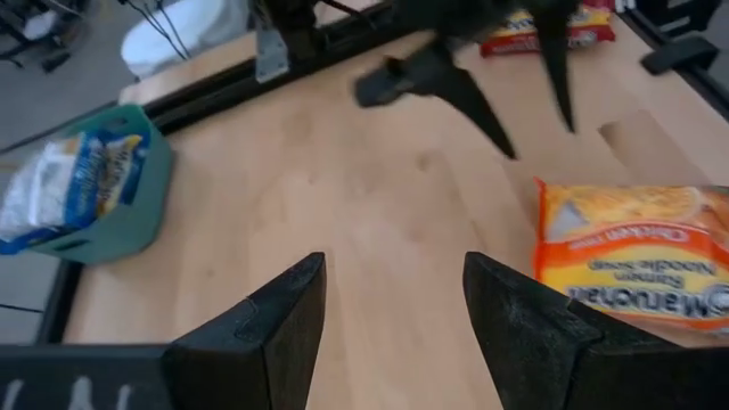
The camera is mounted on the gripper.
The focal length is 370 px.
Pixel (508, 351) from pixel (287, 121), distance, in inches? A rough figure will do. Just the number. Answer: 18
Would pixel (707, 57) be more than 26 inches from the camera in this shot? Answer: no
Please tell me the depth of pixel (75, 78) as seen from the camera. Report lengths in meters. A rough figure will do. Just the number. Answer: 2.84
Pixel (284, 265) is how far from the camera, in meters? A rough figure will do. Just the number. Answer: 0.38
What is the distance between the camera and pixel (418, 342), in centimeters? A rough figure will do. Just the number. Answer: 30
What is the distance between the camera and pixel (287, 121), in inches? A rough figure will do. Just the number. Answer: 19
